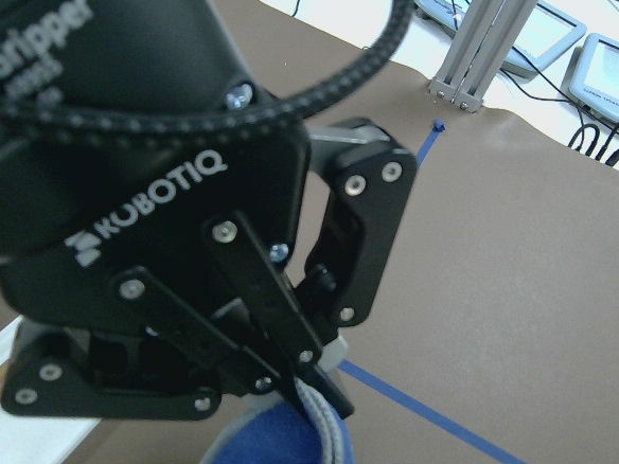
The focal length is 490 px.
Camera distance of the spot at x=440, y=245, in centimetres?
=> 50.7 cm
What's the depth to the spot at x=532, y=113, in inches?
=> 31.1 in
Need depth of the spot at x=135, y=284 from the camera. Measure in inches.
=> 4.7 in
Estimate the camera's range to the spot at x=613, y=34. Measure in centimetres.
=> 96.6 cm
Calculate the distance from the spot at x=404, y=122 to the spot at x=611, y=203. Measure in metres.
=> 0.263 m
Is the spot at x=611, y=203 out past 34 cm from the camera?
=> yes
